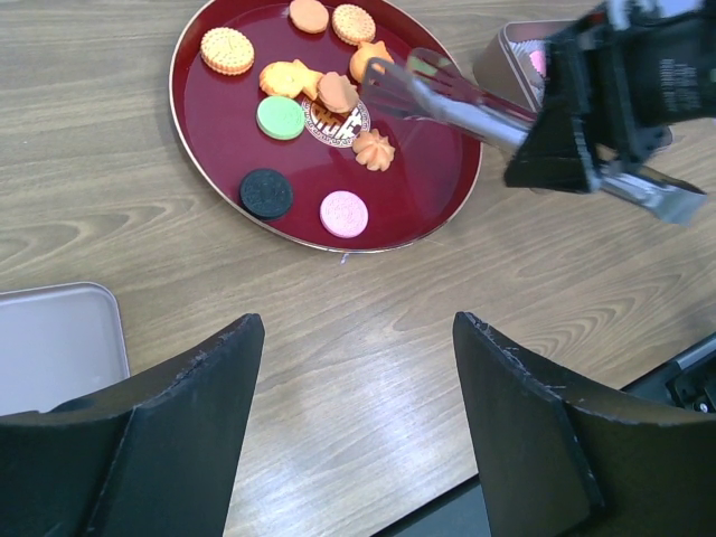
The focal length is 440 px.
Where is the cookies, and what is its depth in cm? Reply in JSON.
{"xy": [281, 118], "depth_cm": 39.7}
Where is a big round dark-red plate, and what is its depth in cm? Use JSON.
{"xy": [414, 190], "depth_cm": 42.9}
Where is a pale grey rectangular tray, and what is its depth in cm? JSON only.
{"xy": [50, 341], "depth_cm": 29.6}
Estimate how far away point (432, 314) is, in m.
0.40
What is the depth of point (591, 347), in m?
0.45
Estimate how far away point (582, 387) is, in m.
0.08
